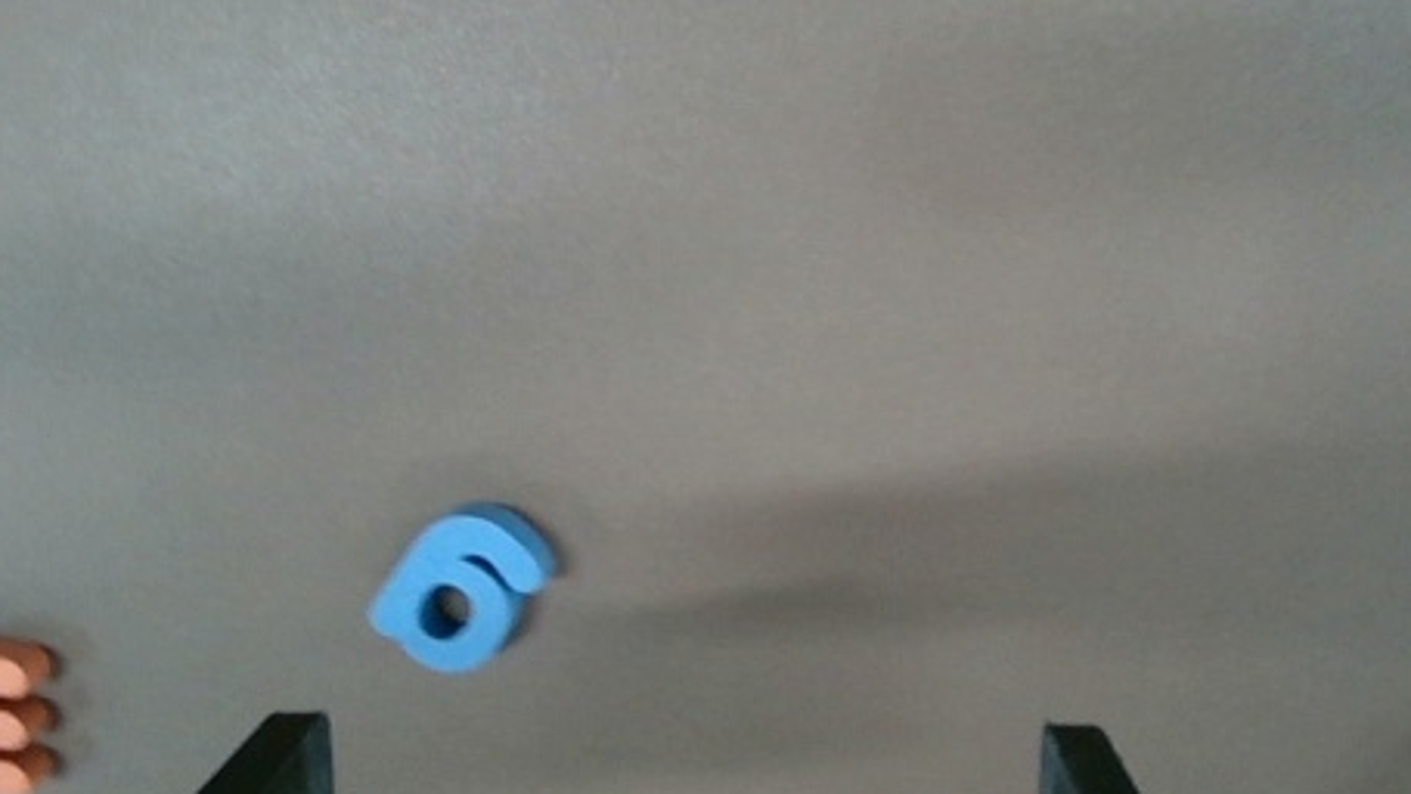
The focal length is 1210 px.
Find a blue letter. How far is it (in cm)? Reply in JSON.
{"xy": [460, 590], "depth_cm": 23.1}
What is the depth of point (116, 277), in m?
0.228
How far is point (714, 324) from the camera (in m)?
0.215
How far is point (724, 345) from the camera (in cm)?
21.6
